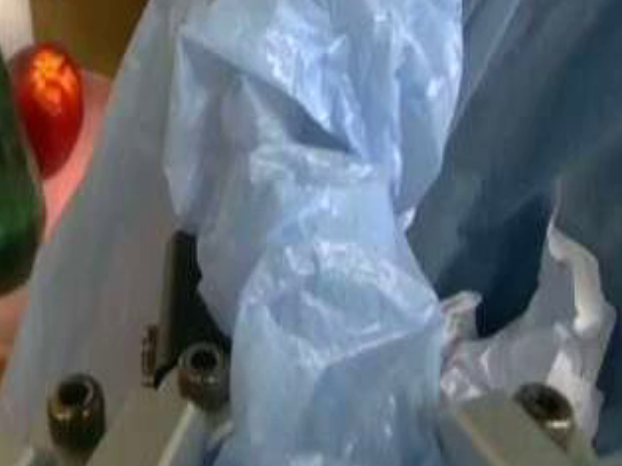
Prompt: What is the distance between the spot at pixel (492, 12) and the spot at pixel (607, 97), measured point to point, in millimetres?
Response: ~52 mm

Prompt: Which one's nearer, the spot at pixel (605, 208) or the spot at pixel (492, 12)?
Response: the spot at pixel (492, 12)

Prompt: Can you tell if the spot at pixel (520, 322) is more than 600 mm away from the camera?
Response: no

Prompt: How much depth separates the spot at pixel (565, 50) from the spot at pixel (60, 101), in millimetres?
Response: ~229 mm

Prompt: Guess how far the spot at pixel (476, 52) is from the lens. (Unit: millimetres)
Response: ~201 mm

